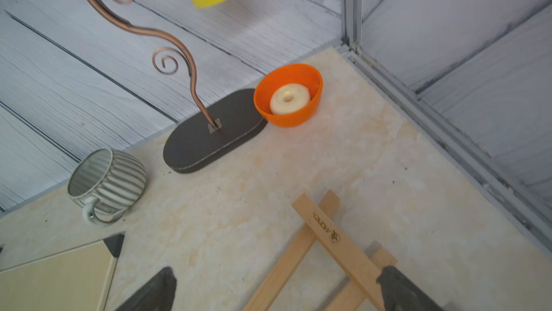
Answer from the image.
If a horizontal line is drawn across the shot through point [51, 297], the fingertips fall above it.
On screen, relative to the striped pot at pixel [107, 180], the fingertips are lower.
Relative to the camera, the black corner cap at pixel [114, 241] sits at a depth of 32.2 centimetres.
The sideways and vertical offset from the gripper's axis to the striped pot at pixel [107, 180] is 25.9 centimetres left and 8.4 centimetres down.
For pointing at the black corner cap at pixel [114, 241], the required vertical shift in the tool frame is down.
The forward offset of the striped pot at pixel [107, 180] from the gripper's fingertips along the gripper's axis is 19.5 centimetres.
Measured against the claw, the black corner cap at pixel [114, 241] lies left.
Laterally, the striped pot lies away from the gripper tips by 25.9 centimetres left.
